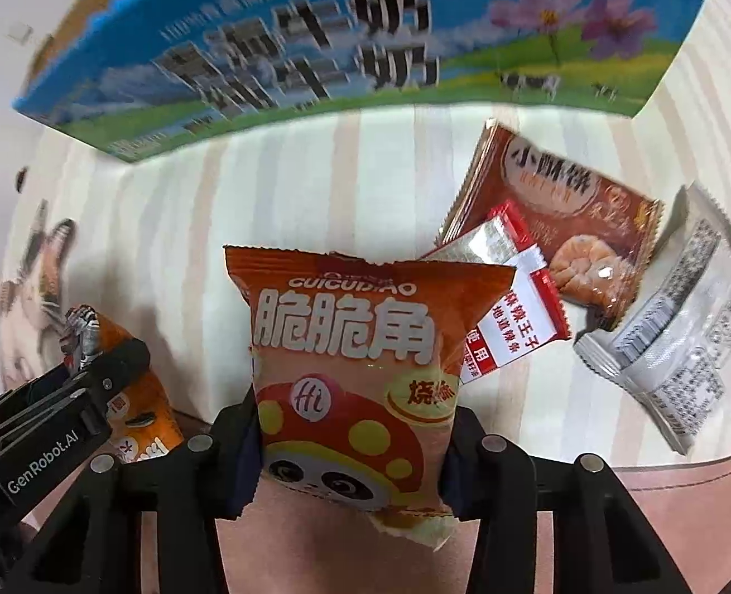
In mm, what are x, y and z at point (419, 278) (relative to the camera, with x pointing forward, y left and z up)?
(77, -12, 4)

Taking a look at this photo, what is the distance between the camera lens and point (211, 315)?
0.171 metres

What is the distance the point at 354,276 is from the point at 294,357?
0.92 inches

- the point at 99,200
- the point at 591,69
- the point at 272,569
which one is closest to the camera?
the point at 591,69

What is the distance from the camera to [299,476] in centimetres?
8.2

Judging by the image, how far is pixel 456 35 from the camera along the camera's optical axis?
0.096 meters

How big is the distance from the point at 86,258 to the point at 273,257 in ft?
0.721

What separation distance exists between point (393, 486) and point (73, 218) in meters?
0.299

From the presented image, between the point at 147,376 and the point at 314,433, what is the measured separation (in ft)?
0.398

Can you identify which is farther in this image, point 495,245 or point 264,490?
point 264,490

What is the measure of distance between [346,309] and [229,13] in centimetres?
10.8

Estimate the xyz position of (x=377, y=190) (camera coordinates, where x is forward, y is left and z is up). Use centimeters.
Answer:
(15.4, -0.6, 4.9)

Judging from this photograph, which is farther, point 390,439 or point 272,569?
point 272,569

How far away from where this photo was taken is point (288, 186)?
0.536ft

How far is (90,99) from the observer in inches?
4.21

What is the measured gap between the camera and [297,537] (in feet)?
0.506

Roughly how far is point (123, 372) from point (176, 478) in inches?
4.06

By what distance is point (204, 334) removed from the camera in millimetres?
171

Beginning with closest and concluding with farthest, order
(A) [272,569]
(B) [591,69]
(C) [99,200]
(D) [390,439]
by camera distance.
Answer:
(D) [390,439] < (B) [591,69] < (A) [272,569] < (C) [99,200]

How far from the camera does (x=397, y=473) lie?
0.251ft

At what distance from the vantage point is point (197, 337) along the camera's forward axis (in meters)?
0.172

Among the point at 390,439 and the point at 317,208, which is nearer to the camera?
the point at 390,439

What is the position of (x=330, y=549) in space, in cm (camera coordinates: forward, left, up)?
(15.1, 1.7, -13.8)
